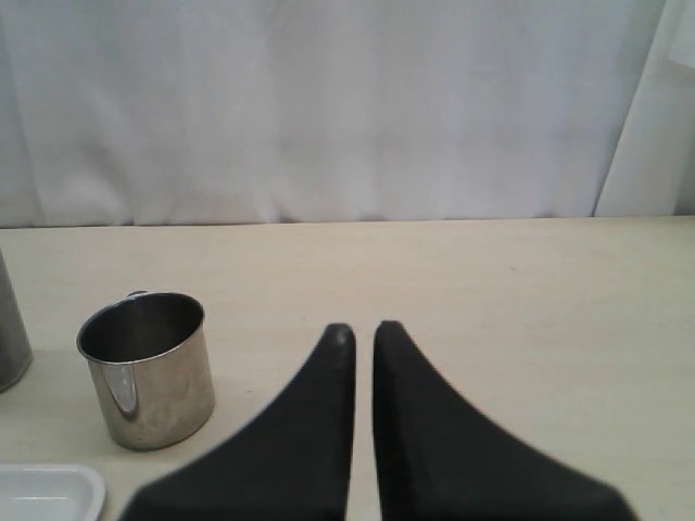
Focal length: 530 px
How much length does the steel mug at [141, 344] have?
11.4 centimeters
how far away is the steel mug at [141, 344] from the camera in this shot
42.1 centimeters
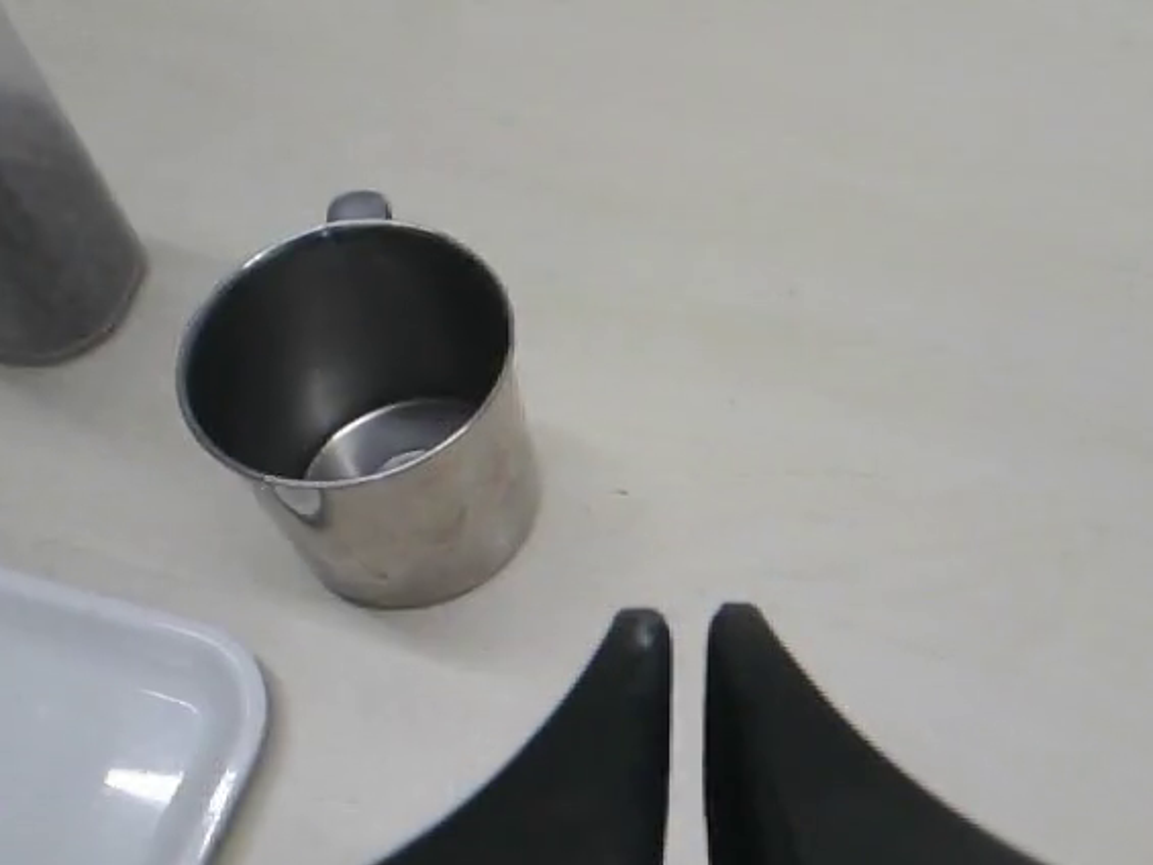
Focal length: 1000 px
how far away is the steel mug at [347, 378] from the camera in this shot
32.8 centimeters
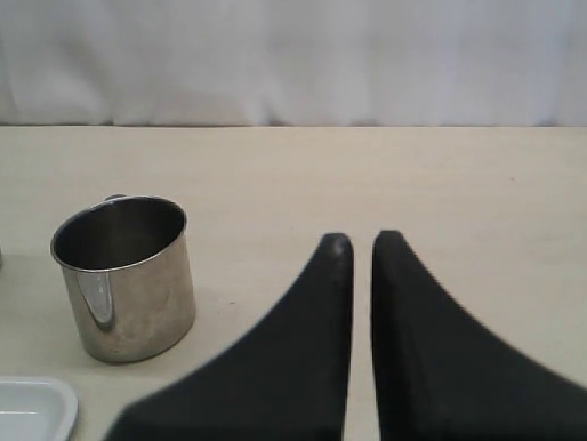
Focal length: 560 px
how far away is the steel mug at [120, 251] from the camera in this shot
41.9 centimeters
